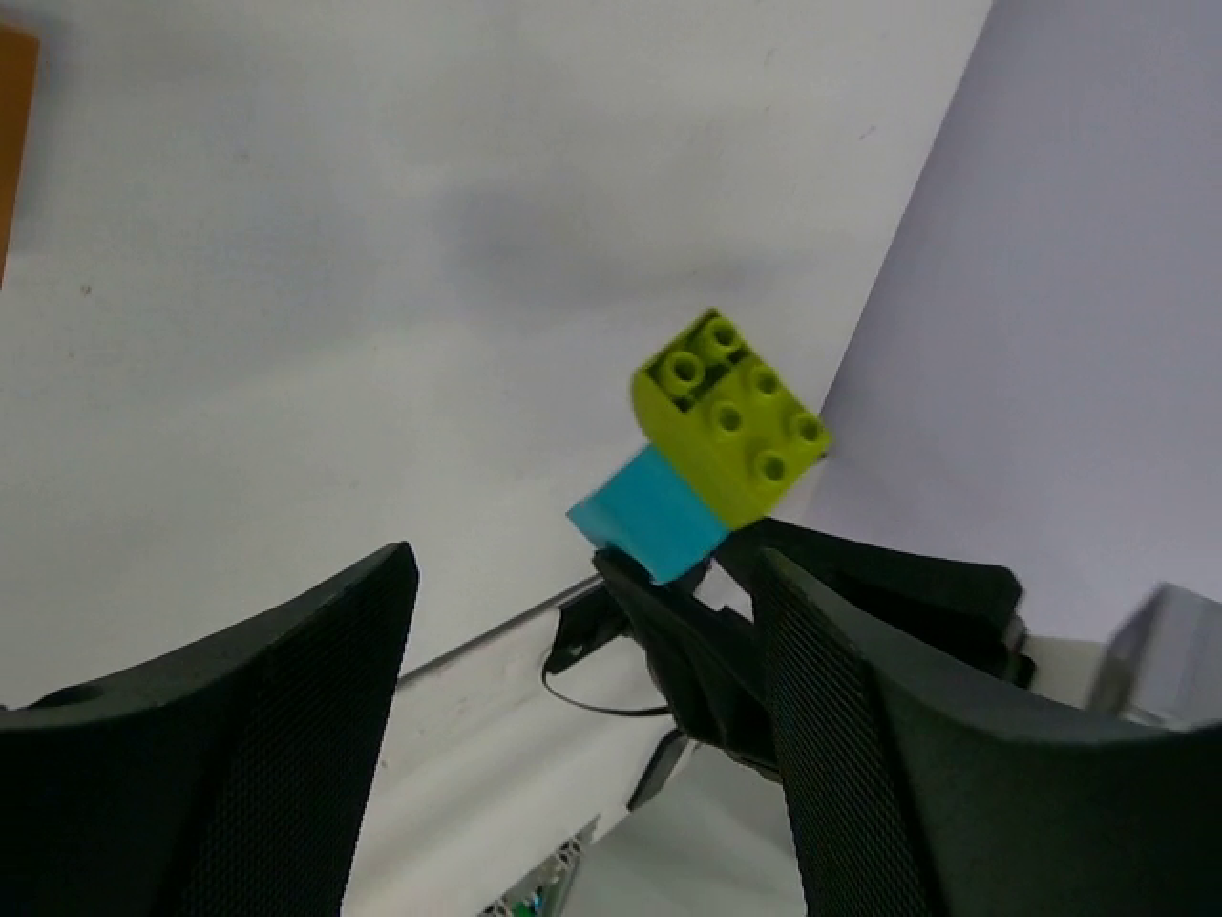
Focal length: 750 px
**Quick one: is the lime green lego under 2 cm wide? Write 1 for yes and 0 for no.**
0

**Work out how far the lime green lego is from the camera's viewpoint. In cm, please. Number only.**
18.2

